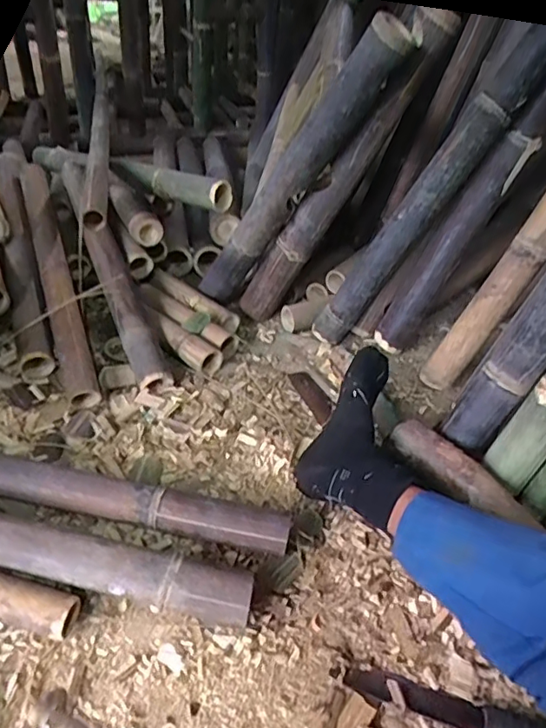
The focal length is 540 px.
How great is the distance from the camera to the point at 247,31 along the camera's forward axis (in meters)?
2.405

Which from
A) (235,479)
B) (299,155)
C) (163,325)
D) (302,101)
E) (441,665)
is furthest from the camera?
(302,101)

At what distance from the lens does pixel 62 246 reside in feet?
3.391

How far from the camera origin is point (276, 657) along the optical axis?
59.2 centimetres

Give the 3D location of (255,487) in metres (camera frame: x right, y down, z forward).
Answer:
(-0.025, 0.176, 0.774)

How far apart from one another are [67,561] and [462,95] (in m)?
1.111

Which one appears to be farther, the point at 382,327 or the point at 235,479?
the point at 382,327

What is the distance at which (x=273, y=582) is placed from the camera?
657mm

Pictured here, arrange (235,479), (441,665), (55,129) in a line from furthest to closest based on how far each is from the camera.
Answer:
(55,129) > (235,479) > (441,665)

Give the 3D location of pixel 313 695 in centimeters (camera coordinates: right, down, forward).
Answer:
(4.2, 34.2, 56.2)

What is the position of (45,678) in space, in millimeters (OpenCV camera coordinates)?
(-228, 316, 547)

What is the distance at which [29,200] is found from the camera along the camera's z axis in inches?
43.74

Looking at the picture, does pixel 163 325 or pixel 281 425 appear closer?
pixel 281 425

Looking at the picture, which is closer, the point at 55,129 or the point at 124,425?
the point at 124,425

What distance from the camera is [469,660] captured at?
23.14 inches

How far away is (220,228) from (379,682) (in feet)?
3.107

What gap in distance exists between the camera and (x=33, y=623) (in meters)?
0.561

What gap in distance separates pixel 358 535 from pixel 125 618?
11.94 inches

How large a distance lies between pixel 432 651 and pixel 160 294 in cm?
78.8

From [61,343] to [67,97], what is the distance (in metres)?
1.285

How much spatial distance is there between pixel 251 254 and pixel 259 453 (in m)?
0.407

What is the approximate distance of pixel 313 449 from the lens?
0.754 meters

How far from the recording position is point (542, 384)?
734 millimetres
